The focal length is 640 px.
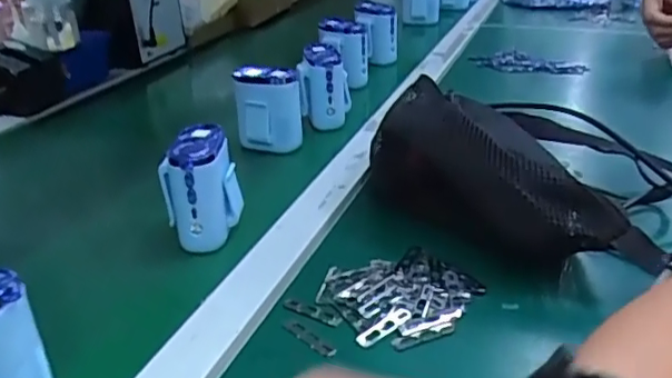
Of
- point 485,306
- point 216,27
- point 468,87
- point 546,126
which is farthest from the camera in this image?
point 216,27

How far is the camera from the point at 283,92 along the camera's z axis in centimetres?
64.7

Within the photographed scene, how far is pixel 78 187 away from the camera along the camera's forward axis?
30.12 inches

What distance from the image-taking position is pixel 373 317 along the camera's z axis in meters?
0.420

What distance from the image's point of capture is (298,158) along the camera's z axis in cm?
68.5

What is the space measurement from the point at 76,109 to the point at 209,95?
24.0 centimetres

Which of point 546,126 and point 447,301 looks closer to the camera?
point 447,301

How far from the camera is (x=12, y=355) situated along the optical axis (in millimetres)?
330

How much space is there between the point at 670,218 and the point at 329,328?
301 mm

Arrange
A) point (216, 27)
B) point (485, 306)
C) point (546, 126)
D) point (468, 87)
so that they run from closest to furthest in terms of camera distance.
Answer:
point (485, 306) < point (546, 126) < point (468, 87) < point (216, 27)

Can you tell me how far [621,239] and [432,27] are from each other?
0.854 meters

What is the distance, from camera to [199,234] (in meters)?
0.492

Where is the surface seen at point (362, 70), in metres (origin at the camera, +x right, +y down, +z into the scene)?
(0.036, -0.164, 0.881)

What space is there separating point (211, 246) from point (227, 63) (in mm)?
690

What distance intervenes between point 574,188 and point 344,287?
17.1 centimetres

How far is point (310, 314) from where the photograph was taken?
42.2 cm

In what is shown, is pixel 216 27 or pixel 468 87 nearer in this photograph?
pixel 468 87

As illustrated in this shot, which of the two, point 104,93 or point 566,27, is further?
point 566,27

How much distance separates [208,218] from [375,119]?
307mm

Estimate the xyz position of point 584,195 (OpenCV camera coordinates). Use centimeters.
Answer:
(16.8, 0.4, 43.0)

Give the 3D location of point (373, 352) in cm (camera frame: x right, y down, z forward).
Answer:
(2.3, 10.1, 39.2)

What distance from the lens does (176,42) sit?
103.2cm

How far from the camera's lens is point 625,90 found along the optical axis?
2.650 ft
